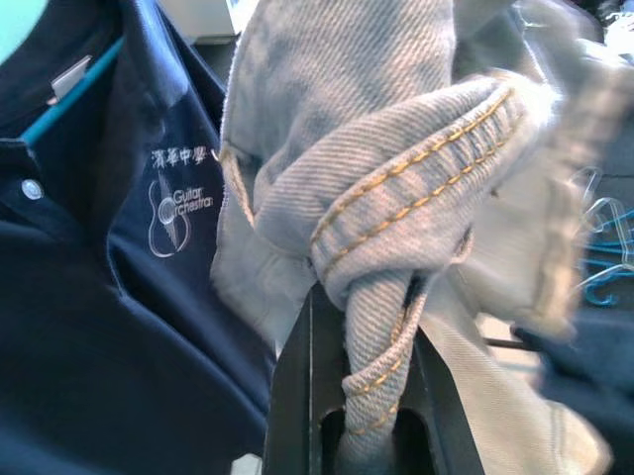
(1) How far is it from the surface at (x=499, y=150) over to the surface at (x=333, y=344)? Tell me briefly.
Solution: That's roughly 4.5cm.
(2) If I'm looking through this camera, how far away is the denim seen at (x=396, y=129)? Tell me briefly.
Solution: 6.6cm, roughly.
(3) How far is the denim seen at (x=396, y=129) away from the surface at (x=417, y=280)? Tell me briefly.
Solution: ~2.6cm
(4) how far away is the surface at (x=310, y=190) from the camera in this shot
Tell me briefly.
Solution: Roughly 6.8cm from the viewpoint.
